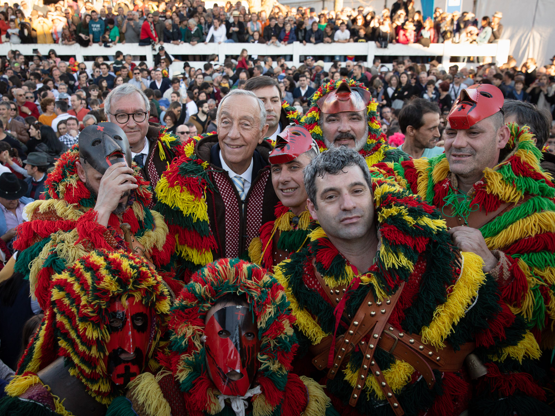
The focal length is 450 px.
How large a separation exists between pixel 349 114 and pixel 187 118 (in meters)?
7.02

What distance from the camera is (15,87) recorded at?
11.6m

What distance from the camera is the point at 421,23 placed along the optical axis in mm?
17383

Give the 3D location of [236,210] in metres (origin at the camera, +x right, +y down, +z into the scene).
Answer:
(-0.29, 0.02, 3.19)

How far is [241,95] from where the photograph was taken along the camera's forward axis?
3095 mm

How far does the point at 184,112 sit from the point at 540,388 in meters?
8.92

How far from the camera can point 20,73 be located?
13677mm

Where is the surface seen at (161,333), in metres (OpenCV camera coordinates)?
(-0.55, 0.59, 2.12)

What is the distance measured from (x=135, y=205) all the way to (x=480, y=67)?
48.1 feet

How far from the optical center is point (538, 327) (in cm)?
251

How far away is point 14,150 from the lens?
7338 millimetres

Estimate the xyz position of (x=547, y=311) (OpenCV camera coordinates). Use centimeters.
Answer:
(148, 57, 249)

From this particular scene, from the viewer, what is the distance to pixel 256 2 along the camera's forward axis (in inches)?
928

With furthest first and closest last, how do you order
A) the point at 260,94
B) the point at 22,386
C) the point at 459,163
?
the point at 260,94 > the point at 459,163 > the point at 22,386

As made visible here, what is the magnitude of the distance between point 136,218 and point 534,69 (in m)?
14.5

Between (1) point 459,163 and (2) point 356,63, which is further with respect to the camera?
(2) point 356,63

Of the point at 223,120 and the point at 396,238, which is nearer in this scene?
the point at 396,238

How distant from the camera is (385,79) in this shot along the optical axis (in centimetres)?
1346

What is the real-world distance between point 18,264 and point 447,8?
17748mm

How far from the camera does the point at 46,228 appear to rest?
2.40 metres

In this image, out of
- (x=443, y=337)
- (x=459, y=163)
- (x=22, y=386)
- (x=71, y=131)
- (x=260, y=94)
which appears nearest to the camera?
(x=22, y=386)

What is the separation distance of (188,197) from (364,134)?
1590mm

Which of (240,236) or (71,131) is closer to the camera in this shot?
(240,236)
